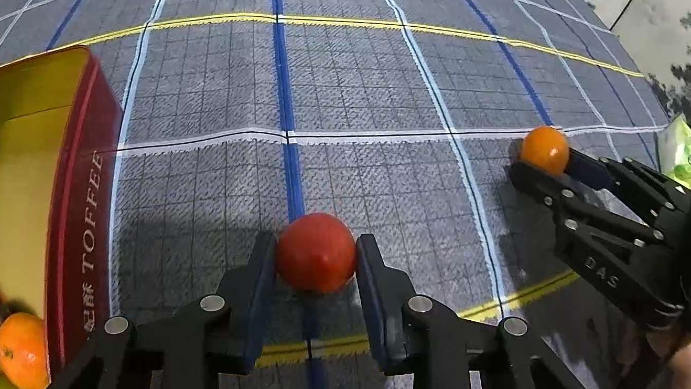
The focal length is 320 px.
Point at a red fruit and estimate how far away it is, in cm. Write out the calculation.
Location: (317, 251)
Edges: (316, 213), (316, 291)
Apparent size = 291 - 213 = 78 px
Physical size ≈ 2.8 cm
Distance from the camera = focal length × physical size / apparent size = 320 × 2.8 / 78 = 11.5 cm
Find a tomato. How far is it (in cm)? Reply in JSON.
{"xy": [544, 149], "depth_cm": 16.0}
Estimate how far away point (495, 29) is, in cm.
27.0
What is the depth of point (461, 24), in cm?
26.1
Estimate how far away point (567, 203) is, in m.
0.126
